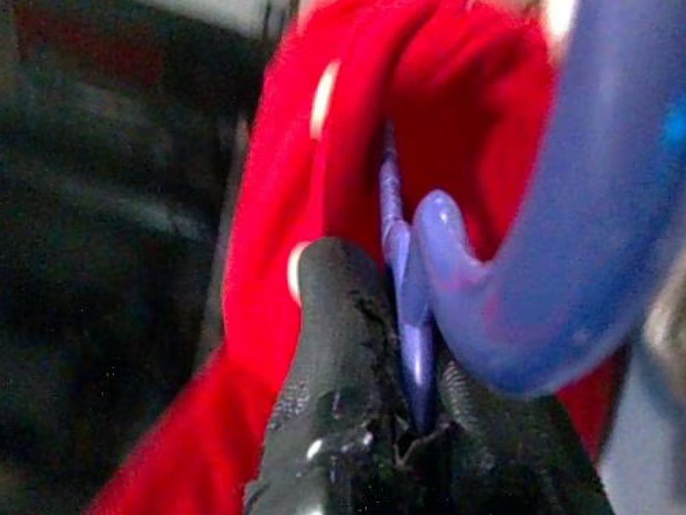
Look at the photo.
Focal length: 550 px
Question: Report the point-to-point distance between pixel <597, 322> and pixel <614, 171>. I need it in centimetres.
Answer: 1.8

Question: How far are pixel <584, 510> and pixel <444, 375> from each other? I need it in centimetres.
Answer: 2.0

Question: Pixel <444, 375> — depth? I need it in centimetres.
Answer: 6.7

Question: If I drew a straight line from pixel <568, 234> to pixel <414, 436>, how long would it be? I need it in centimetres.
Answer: 3.0

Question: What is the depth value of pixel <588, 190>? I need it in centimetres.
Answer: 6.6

